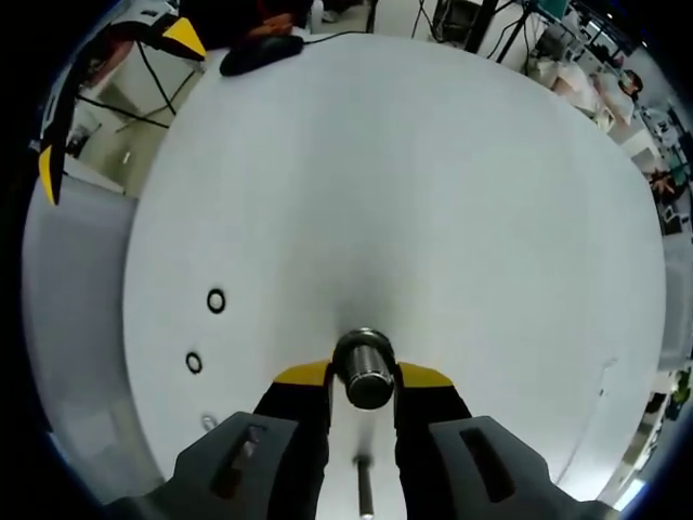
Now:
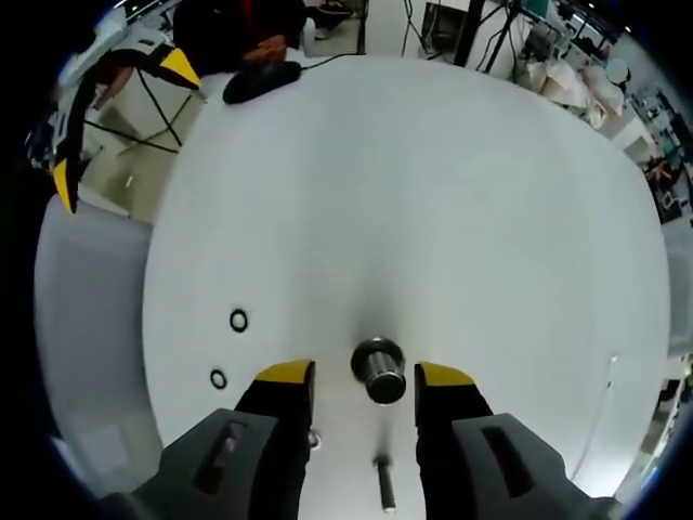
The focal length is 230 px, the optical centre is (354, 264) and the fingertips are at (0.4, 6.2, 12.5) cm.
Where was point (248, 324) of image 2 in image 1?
[226, 305]
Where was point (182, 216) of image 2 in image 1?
[168, 190]
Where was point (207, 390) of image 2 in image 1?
[183, 374]
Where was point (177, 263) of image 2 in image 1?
[159, 240]
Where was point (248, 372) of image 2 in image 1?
[225, 357]
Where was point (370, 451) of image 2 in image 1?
[351, 448]
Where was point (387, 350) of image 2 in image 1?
[374, 344]
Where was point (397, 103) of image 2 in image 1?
[402, 82]
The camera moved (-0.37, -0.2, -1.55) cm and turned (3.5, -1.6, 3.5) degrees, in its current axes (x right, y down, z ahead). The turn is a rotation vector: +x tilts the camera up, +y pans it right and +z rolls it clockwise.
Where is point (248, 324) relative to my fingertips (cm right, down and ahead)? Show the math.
In image 1: (226, 305)
Lens distortion: too large to triangulate
Estimated depth ≈ 16.6 cm
Right of the camera ≈ -8.5 cm
Down from the camera ≈ 4.8 cm
Offset = (right, down, depth) - fingertips = (-8.5, 4.8, 16.6) - (0.4, 6.2, 12.5) = (-8.9, -1.4, 4.1) cm
Would closing now pinch that exact spot? no
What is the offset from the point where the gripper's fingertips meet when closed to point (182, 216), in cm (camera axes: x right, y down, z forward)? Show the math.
In image 1: (168, 190)
Lens distortion: too large to triangulate
Estimated depth ≈ 18.9 cm
Right of the camera ≈ -18.2 cm
Down from the camera ≈ -5.1 cm
Offset = (right, down, depth) - fingertips = (-18.2, -5.1, 18.9) - (0.4, 6.2, 12.5) = (-18.6, -11.3, 6.4) cm
Would closing now pinch that exact spot? no
